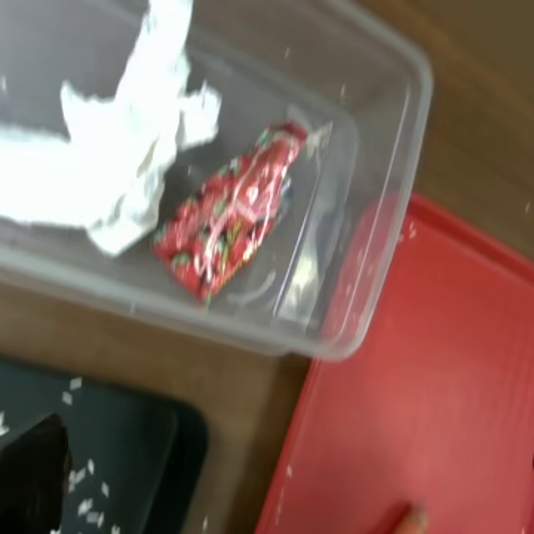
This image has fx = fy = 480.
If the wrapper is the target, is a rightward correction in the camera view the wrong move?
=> Yes
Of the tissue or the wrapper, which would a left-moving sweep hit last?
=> The tissue
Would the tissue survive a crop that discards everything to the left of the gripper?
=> No
